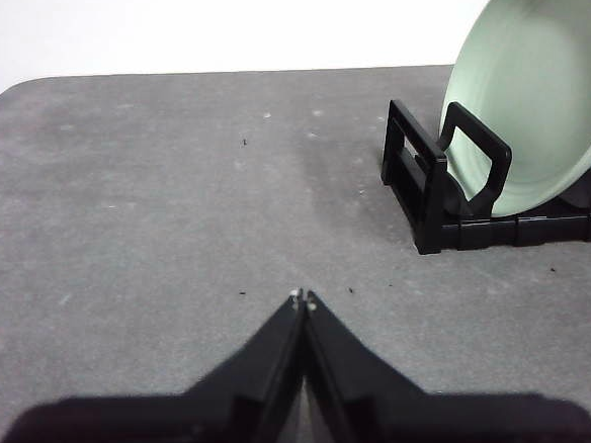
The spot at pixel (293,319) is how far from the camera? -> 110 millimetres
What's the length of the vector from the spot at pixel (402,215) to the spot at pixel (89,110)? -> 436 millimetres
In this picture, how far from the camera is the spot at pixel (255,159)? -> 474 millimetres
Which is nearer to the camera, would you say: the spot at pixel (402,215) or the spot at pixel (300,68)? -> the spot at pixel (402,215)
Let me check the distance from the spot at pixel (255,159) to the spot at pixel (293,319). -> 378 millimetres
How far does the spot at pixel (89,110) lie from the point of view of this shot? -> 597 millimetres
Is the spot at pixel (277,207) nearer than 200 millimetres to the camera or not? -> nope
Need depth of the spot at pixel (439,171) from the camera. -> 308 millimetres
